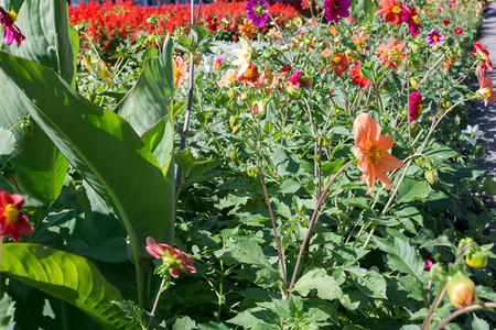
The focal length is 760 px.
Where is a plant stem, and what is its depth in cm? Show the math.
Location: (313, 223)
Endpoints: (288, 290), (349, 161)
Size in the image = √((349 − 288)² + (290 − 161)²) = 143 px
Actual size ≈ 16.1 cm
Distance = focal length × actual size / size in the image = 760 × 16.1 / 143 = 85.6 cm
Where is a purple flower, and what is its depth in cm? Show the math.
Location: (411, 19)
Endpoints: (408, 4), (416, 35)
Size in the image = √((416 − 408)² + (35 − 4)²) = 32 px
Actual size ≈ 6.0 cm
Distance = focal length × actual size / size in the image = 760 × 6.0 / 32 = 142.5 cm
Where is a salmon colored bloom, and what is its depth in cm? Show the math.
Location: (373, 152)
Endpoints: (362, 113), (386, 188)
Size in the image = √((386 − 362)² + (188 − 113)²) = 79 px
Actual size ≈ 8.4 cm
Distance = focal length × actual size / size in the image = 760 × 8.4 / 79 = 80.8 cm
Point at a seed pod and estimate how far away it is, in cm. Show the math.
Location: (461, 290)
Endpoints: (456, 273), (466, 306)
Size in the image = √((466 − 456)² + (306 − 273)²) = 34 px
Actual size ≈ 2.9 cm
Distance = focal length × actual size / size in the image = 760 × 2.9 / 34 = 64.8 cm
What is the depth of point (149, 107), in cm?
100.7
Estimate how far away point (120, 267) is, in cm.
99.2
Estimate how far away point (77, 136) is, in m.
0.851
